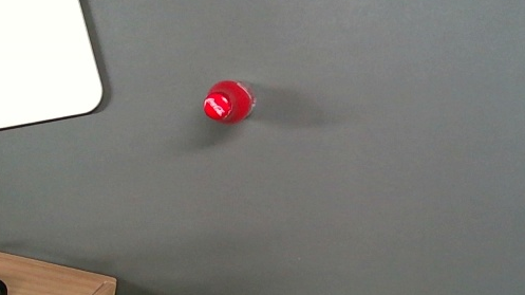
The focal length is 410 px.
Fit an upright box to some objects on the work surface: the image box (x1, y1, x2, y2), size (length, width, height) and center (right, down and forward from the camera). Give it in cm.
- red bottle: [203, 80, 256, 124], [4.6, 4.4, 19.0], [-3.3, -5.7, 51.1] cm

